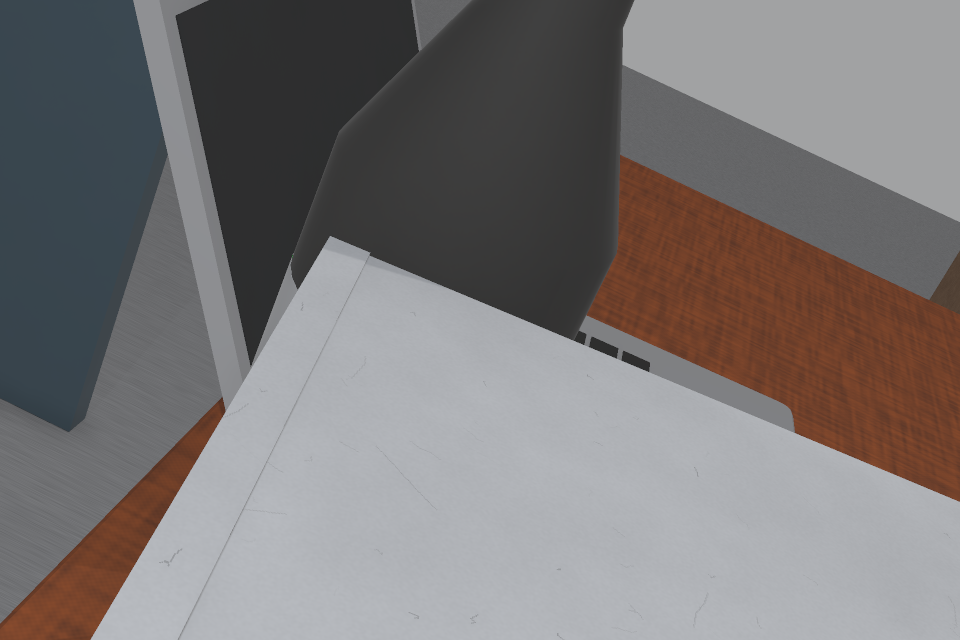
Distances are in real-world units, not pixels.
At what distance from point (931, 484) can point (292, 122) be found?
0.46 meters

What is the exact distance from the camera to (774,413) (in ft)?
2.39

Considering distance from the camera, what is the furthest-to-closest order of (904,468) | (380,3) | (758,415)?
(904,468), (758,415), (380,3)

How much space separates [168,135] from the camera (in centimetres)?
40.0

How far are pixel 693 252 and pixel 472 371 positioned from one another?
2.302ft

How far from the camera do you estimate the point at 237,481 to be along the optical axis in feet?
0.67

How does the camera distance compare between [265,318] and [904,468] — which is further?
[904,468]

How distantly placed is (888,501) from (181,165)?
23.0 cm

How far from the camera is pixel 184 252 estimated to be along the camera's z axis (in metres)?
2.25

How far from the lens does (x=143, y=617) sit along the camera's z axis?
0.564ft

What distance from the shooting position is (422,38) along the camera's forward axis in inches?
158.41

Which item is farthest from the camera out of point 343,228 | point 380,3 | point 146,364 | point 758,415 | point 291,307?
point 146,364

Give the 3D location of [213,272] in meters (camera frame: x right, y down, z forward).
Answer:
(-0.084, -0.015, 0.416)

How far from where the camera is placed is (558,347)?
294mm

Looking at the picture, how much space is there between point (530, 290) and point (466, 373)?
0.05 m

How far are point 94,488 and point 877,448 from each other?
43.98 inches

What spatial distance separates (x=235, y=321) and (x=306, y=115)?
11.4 cm

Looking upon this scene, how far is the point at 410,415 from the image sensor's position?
0.799 ft

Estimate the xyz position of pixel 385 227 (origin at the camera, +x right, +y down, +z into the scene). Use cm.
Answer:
(-2.2, -2.1, 30.3)

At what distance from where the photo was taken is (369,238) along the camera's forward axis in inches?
12.07

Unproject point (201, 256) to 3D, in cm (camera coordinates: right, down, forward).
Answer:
(-8.7, -2.0, 41.4)

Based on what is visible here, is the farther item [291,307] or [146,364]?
[146,364]

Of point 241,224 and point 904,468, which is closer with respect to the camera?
point 241,224
